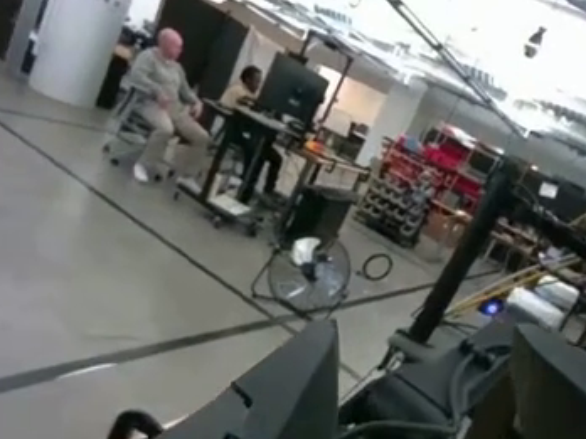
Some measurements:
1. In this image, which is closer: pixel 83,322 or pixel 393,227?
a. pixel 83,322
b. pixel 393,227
a
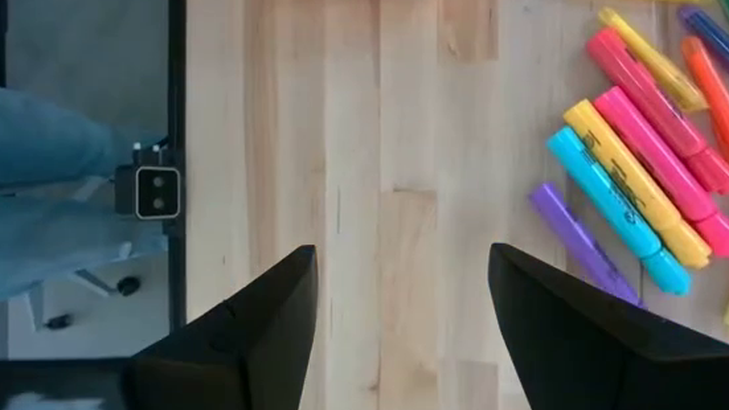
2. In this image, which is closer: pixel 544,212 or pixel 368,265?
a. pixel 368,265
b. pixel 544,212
b
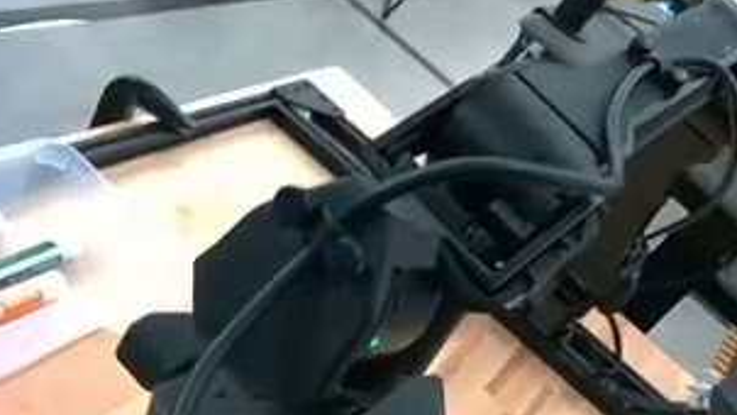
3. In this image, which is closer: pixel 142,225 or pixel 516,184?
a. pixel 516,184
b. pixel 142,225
a
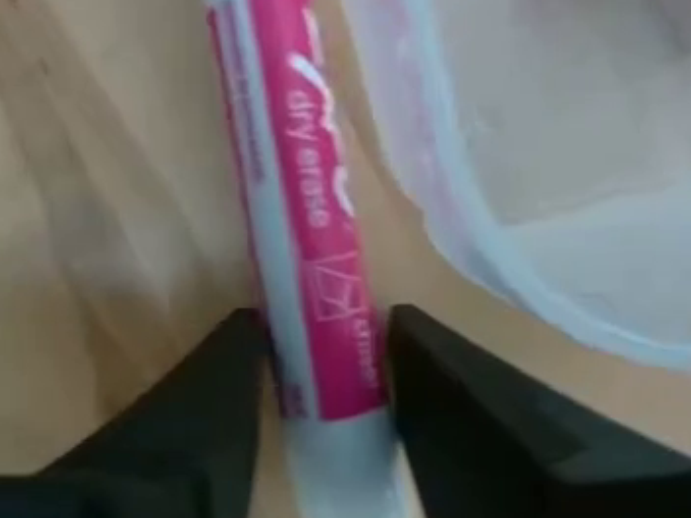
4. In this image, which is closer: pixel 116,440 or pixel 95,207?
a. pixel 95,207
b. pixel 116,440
b
